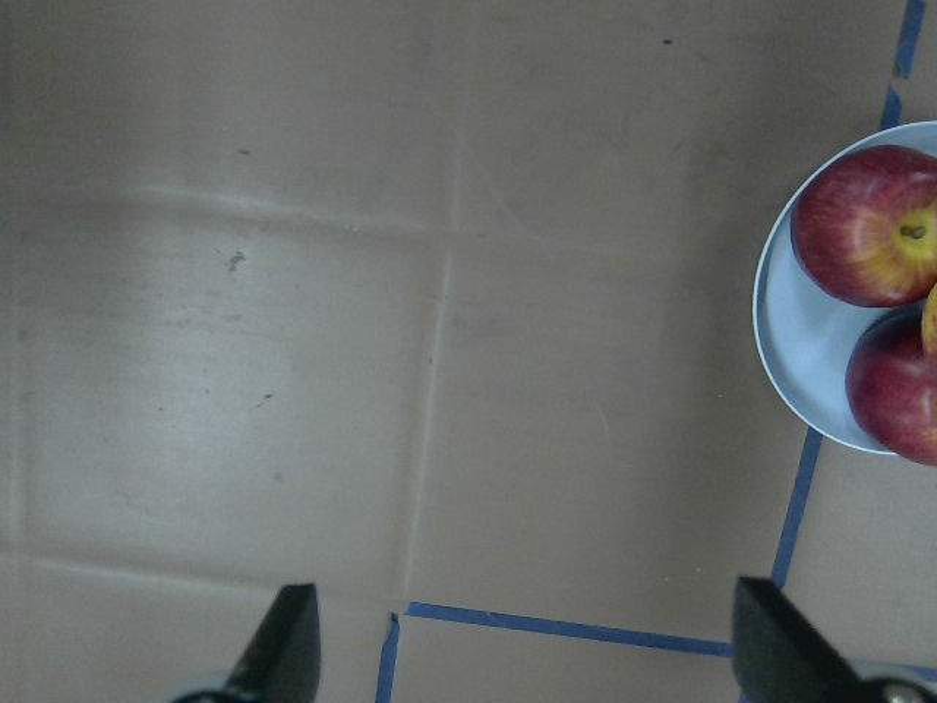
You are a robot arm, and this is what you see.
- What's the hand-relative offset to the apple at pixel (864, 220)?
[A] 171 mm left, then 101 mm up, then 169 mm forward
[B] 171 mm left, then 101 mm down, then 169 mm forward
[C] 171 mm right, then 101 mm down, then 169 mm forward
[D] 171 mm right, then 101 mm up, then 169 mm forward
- [D] 171 mm right, then 101 mm up, then 169 mm forward
